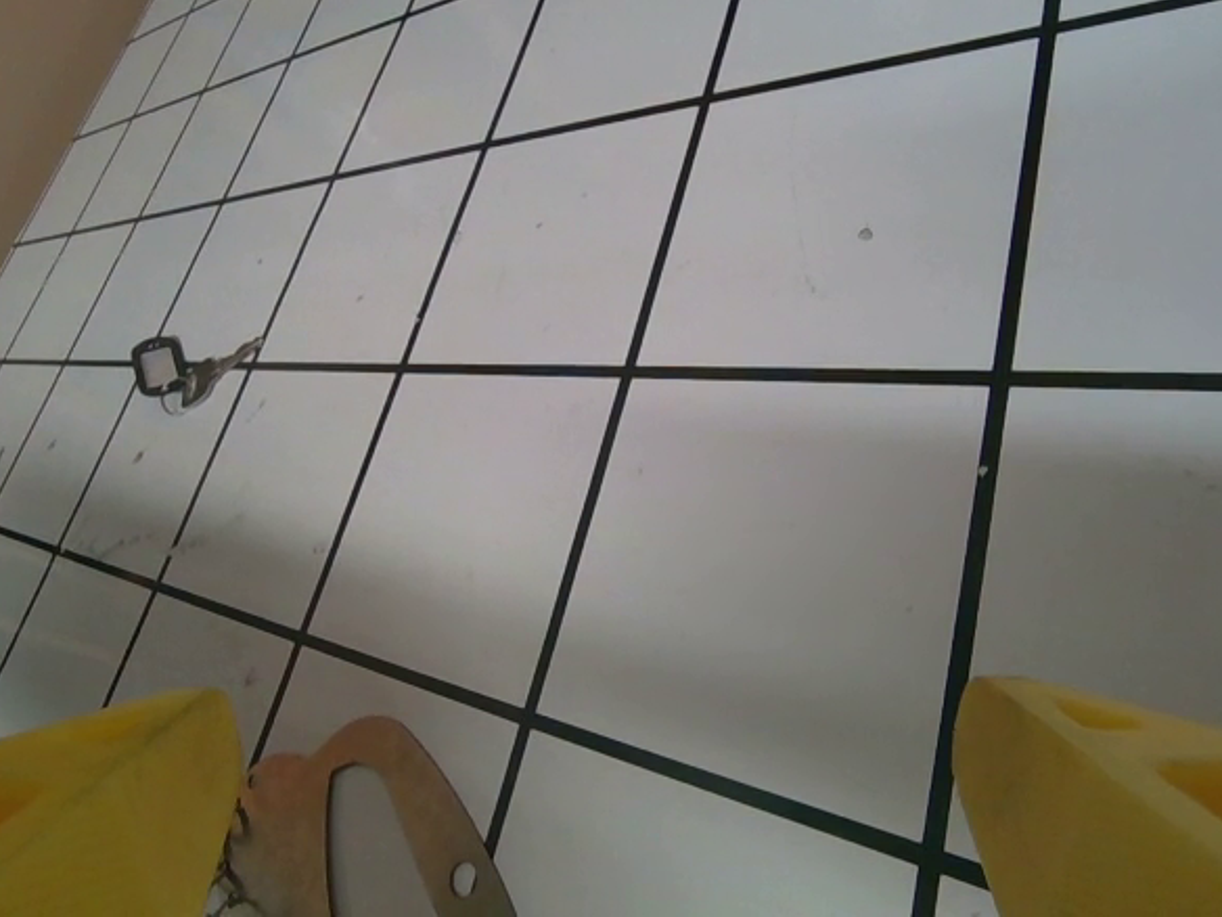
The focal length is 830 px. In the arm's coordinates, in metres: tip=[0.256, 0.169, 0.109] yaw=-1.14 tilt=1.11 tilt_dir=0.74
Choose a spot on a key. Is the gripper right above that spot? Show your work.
Key: pixel (201, 377)
Spot straight below the gripper: (857, 815)
Error right in the picture ≈ -0.261 m
Error up in the picture ≈ 0.201 m
Picture right, in the arm's axes = (cos(yaw), sin(yaw)) = (cos(-1.14), sin(-1.14)) = (0.418, -0.909)
Picture up, in the arm's axes = (-sin(yaw), cos(yaw)) = (0.909, 0.418)
Move = error right × picture right + error up × picture up = -0.261 × (0.418, -0.909) + 0.201 × (0.909, 0.418) = (0.074, 0.321) m
New position = tip + move = (0.256, 0.169) + (0.074, 0.321) = (0.330, 0.490) m
Distance to move = √(0.074² + 0.321²) = 0.329 m
Lined up (within 0.02 m)? 0.329 ≥ 0.02, so no
